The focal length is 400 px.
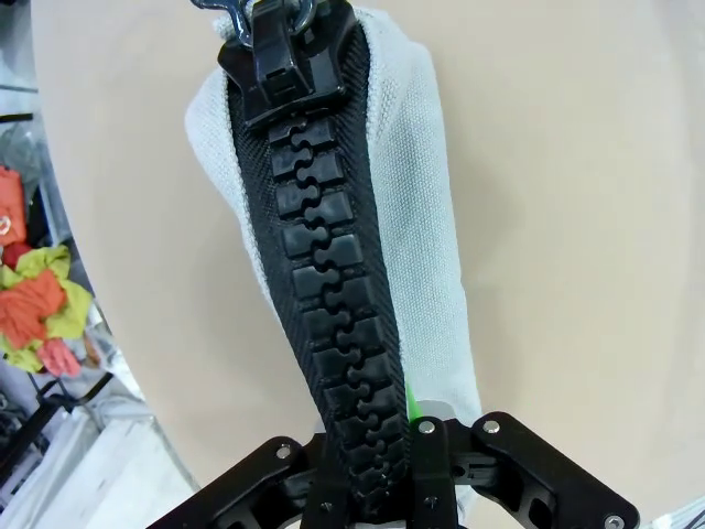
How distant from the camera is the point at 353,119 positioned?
0.075m

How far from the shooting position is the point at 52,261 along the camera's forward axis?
1000 mm

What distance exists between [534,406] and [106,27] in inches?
11.84

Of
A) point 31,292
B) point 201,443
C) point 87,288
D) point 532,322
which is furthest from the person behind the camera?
point 87,288

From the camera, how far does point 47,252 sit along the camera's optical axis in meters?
0.984

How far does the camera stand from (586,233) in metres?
0.165

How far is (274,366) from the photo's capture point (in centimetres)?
19.9

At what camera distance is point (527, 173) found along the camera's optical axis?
158mm

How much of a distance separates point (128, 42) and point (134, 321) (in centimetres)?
14.5

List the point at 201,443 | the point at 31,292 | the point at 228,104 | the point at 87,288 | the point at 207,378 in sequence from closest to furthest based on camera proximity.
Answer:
the point at 228,104, the point at 207,378, the point at 201,443, the point at 31,292, the point at 87,288

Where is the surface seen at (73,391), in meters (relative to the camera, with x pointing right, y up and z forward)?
(-1.107, -0.475, 1.245)

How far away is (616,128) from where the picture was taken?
0.481 feet

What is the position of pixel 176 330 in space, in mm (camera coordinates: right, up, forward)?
(-94, -31, 196)

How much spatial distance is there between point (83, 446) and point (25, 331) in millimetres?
627

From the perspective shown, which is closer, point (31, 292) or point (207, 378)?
point (207, 378)

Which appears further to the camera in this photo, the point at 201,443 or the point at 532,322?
the point at 201,443

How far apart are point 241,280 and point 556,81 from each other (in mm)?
168

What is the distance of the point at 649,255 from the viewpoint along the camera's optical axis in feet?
0.546

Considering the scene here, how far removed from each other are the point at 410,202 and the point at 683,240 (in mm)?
167

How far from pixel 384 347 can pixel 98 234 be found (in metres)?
0.175

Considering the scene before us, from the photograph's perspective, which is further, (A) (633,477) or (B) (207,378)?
(A) (633,477)

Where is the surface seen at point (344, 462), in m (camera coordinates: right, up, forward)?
(-0.002, -0.042, 0.082)

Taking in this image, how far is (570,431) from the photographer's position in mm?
209
